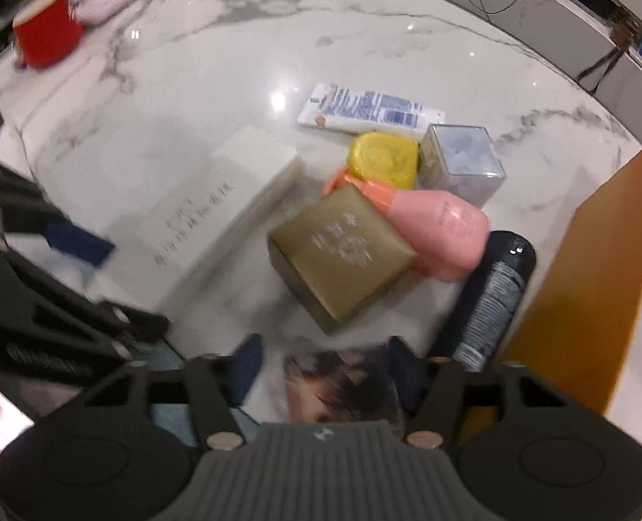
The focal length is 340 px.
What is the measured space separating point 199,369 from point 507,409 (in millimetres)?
79

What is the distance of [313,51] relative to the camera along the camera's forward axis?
308 millimetres

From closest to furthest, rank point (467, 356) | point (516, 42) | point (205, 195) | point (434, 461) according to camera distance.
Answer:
1. point (434, 461)
2. point (467, 356)
3. point (205, 195)
4. point (516, 42)

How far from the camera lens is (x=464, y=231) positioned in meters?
0.19

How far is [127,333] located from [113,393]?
0.222ft

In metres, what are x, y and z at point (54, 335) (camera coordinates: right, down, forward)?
(-0.080, 0.022, 0.077)

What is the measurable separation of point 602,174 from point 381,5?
36.2 cm

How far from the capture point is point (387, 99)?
0.836ft

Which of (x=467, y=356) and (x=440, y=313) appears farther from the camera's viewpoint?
(x=440, y=313)

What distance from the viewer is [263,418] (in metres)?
0.18

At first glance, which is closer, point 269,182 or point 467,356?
point 467,356

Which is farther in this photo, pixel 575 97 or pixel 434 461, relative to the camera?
pixel 575 97

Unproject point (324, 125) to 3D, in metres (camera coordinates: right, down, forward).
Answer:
(0.002, -0.109, 0.260)

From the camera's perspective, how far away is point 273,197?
21.8 centimetres

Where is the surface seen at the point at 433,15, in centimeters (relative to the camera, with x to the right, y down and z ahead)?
(15.9, -35.1, 37.5)

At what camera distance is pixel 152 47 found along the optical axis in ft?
1.00

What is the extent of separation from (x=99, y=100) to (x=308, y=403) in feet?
1.13

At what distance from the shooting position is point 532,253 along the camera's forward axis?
20.2cm

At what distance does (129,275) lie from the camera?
17.5 centimetres

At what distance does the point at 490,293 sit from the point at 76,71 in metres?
0.49

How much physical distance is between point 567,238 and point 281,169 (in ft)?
0.77

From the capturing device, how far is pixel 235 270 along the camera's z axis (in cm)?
21.4

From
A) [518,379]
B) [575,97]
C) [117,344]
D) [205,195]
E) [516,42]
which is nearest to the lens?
[518,379]
